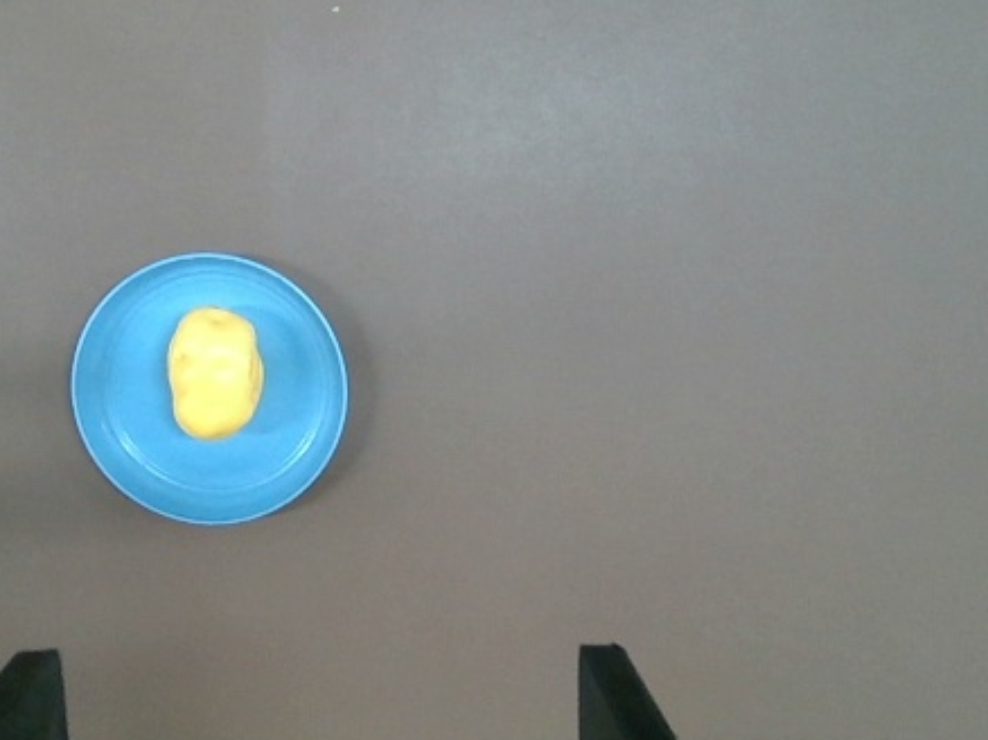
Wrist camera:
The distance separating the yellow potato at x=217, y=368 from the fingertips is 44cm.
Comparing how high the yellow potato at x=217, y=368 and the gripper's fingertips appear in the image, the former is higher.
